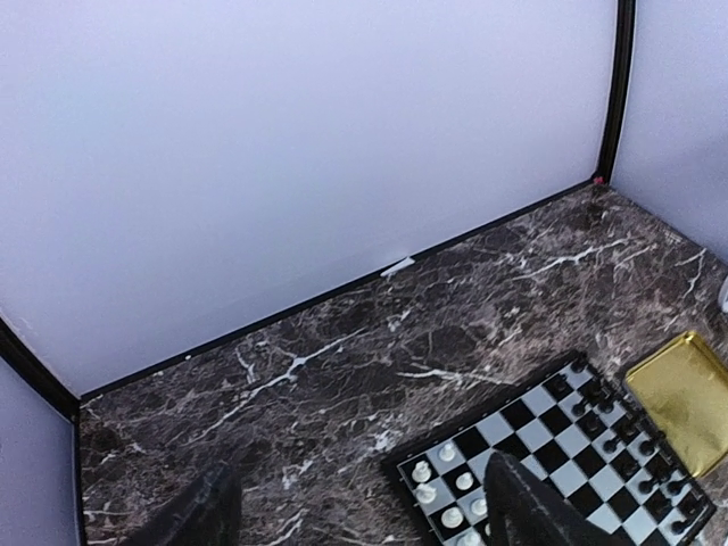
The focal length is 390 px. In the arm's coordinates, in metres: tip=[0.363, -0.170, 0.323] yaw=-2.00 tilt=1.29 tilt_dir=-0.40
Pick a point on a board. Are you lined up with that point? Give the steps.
Board: at (572, 429)
Where the gripper would land if lowered straight down: below the image
Offset right in the image ~ 0.204 m
Offset up in the image ~ 0.132 m
Image right, in the arm's axes = (cos(yaw), sin(yaw)) = (cos(-2.00), sin(-2.00)) = (-0.416, -0.909)
Image up, in the arm's axes = (-sin(yaw), cos(yaw)) = (0.909, -0.416)
Move = offset right * image right + offset up * image up = 0.204 * (-0.416, -0.909) + 0.132 * (0.909, -0.416) = (0.035, -0.240) m
Target = tip + move = (0.363, -0.170) + (0.035, -0.240) = (0.398, -0.410) m
Length of the move = sqrt(0.035**2 + (-0.240)**2) = 0.243 m
Lined up (within 0.02 m)? 0.243 >= 0.02, so no
